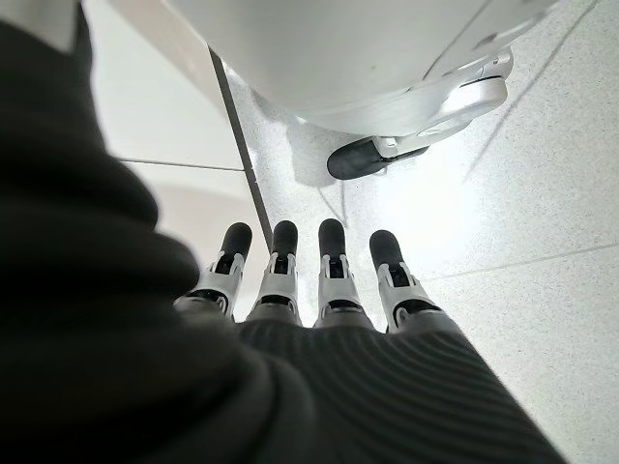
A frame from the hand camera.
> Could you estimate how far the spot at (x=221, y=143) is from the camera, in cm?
47.5
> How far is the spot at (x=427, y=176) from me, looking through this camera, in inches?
20.0
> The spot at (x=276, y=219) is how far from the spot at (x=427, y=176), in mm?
292
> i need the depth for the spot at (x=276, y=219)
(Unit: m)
0.594
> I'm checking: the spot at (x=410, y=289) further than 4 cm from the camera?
yes
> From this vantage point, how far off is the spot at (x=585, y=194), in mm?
444
